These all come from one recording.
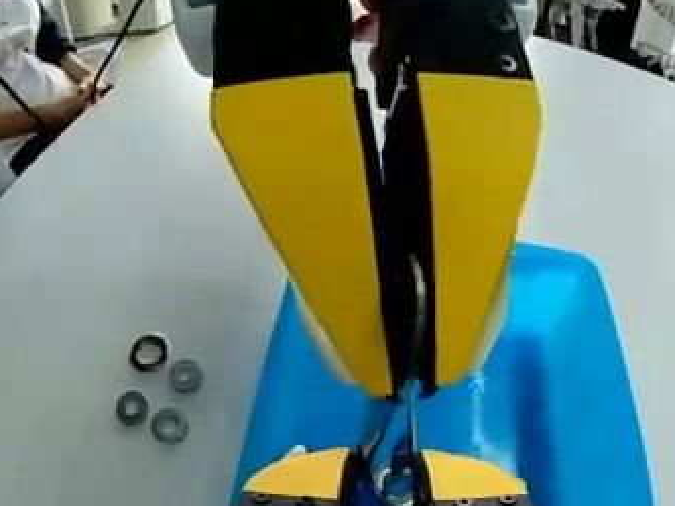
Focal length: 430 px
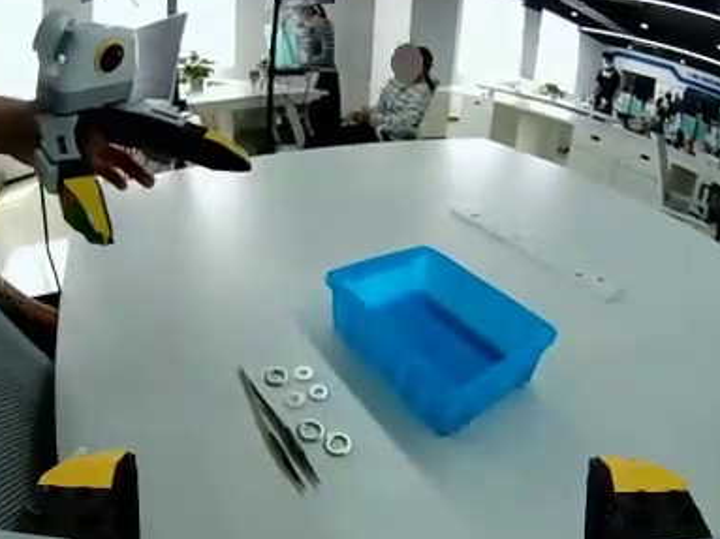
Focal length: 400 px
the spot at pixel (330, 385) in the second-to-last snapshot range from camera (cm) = 17.3
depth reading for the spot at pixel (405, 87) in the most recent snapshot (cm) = 222.4
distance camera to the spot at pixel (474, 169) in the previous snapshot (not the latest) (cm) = 5.9
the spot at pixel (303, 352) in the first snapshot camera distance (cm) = 16.6
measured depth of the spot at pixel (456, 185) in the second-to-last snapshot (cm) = 5.9
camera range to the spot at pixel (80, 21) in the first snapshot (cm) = 275.6
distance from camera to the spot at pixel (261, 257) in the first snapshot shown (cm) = 22.5
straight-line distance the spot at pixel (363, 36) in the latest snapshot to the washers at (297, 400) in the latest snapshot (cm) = 470.8
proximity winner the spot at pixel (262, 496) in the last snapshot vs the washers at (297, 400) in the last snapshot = spot at pixel (262, 496) in the last snapshot
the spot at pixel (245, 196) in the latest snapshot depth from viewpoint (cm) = 64.5
